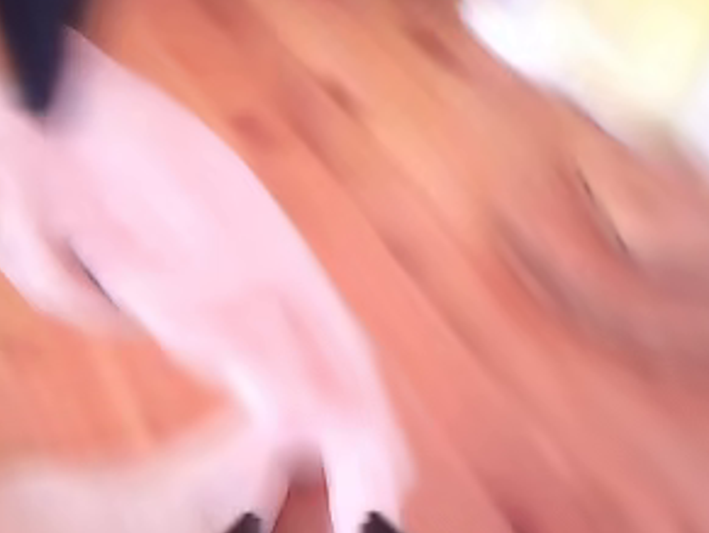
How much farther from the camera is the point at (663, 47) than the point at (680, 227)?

14.5 cm

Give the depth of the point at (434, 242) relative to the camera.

65.2 cm

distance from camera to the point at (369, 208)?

66.0 cm

